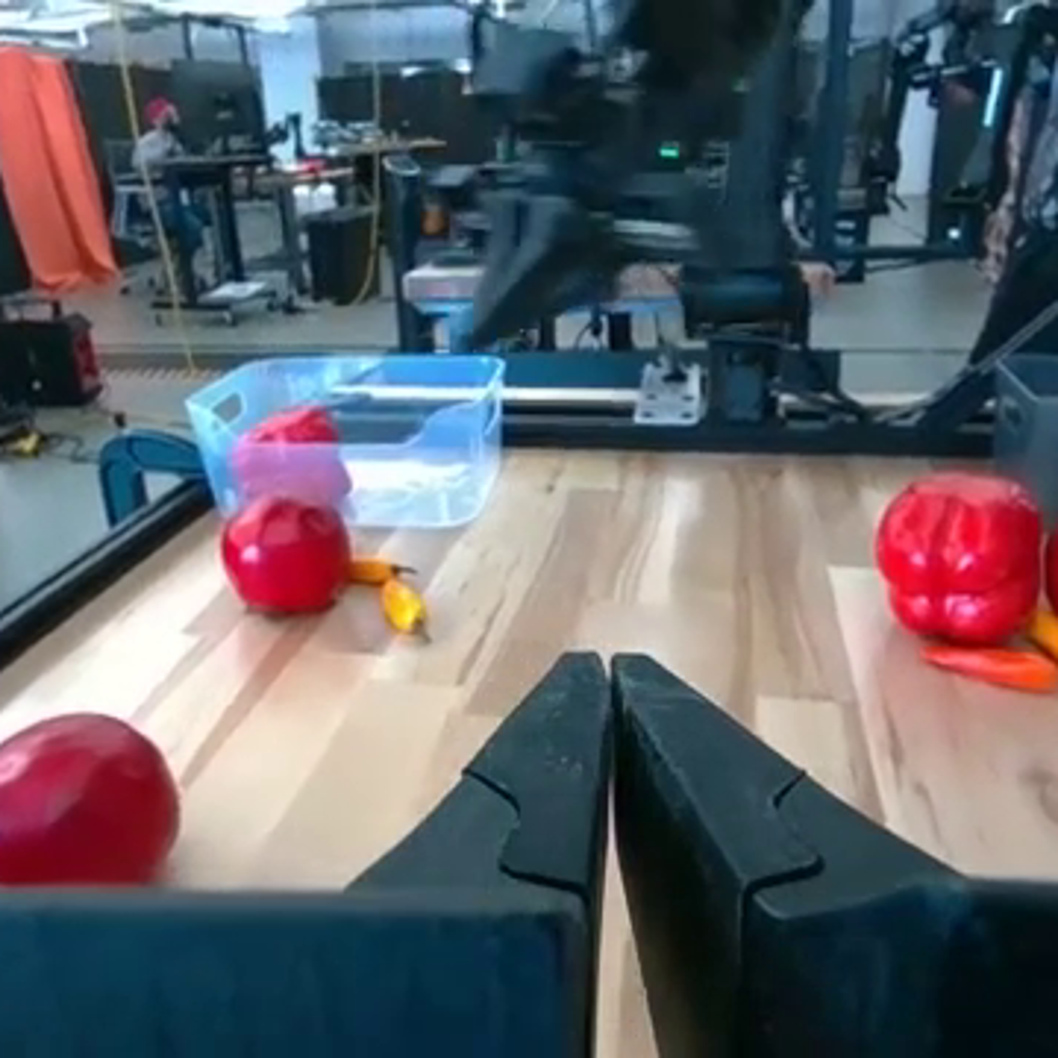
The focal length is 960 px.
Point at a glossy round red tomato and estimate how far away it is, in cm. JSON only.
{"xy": [280, 539], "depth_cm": 48.7}
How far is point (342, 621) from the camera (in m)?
0.503
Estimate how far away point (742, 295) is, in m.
0.673
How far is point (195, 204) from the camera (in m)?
5.150
